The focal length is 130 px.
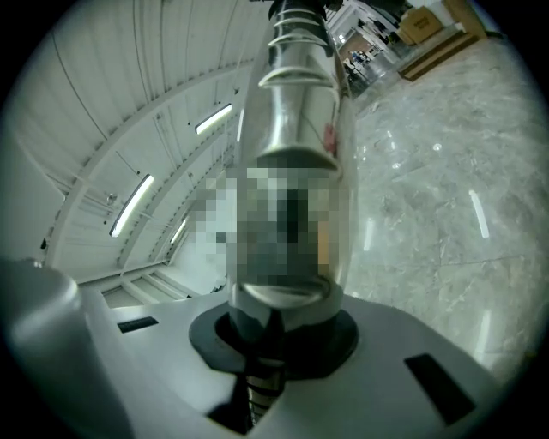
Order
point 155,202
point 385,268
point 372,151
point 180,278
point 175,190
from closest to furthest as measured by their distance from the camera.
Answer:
point 385,268
point 372,151
point 155,202
point 175,190
point 180,278

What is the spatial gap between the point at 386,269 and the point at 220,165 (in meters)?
5.946

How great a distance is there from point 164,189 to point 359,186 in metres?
3.889

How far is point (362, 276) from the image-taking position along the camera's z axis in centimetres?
81.9

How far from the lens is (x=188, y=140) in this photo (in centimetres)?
243.5

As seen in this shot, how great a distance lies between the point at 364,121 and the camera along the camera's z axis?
1.917m

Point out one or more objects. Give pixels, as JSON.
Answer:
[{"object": "long metal wand", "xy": [295, 112]}]

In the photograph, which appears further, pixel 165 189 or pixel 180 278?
pixel 180 278

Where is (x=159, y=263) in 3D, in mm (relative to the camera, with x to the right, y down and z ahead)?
(-4517, 1727, 3957)

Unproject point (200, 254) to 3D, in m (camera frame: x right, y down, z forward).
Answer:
(-3.229, 1.492, 5.054)

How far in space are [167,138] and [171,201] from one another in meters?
2.159

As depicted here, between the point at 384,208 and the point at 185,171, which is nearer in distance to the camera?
the point at 384,208

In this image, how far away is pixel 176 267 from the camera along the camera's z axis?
15.029ft

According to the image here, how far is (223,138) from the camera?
3.999 metres

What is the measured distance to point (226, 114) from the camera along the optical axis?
3084 mm

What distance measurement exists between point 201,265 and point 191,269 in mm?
453

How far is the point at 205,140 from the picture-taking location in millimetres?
3127

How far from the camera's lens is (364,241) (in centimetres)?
97.1
